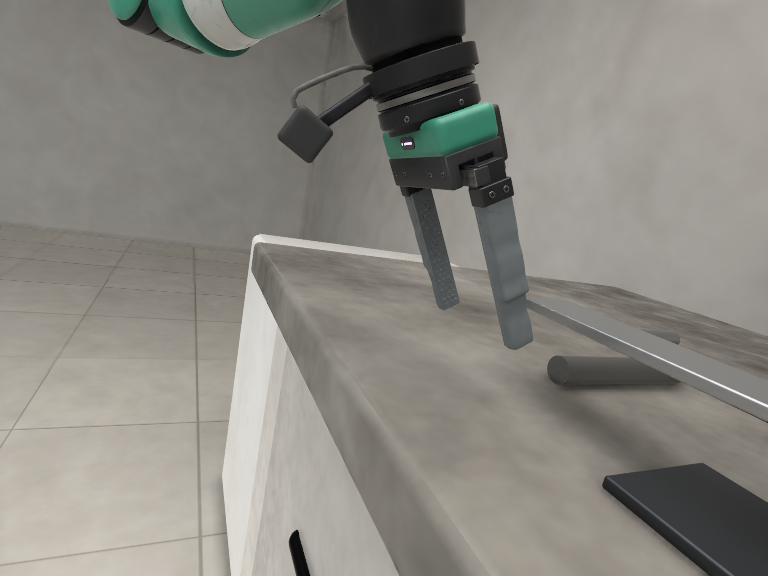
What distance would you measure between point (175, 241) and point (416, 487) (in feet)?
17.143

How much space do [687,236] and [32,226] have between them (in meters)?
5.329

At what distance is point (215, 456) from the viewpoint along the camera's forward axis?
1600 millimetres

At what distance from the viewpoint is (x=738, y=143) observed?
117.0 centimetres

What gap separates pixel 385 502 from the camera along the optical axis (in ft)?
0.802

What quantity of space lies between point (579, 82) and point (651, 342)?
172.9cm

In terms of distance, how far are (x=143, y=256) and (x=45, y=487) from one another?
10.538ft

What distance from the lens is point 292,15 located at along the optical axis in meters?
0.287

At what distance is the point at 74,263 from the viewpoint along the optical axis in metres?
3.511

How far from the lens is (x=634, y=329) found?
0.297 metres

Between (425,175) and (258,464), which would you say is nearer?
(425,175)

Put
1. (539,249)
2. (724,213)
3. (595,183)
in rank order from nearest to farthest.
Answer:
(724,213), (595,183), (539,249)

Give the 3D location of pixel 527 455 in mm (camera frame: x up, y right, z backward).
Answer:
(-99, 85, -260)

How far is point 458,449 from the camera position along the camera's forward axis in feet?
0.825

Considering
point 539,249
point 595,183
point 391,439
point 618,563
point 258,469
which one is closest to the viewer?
point 618,563

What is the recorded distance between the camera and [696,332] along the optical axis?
2.475ft

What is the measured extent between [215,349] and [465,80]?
248.3 centimetres

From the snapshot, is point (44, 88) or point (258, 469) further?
point (44, 88)

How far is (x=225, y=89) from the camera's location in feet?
15.208

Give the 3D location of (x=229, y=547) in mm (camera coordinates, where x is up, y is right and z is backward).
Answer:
(-709, -422, -1200)

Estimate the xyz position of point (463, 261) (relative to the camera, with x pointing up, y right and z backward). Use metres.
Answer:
(0.137, 0.411, -2.267)

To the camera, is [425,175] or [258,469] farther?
[258,469]

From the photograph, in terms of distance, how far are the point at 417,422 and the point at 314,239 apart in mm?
4725
